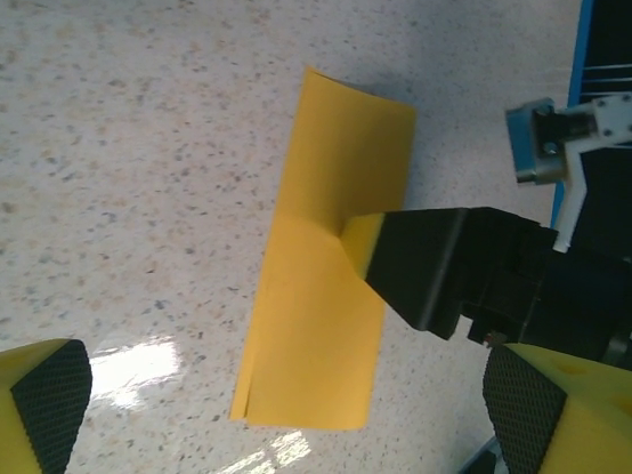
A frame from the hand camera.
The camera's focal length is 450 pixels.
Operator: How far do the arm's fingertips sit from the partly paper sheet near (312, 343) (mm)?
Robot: About 182 millimetres.
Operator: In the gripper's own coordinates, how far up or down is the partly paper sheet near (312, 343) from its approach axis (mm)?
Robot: Down 125 millimetres.
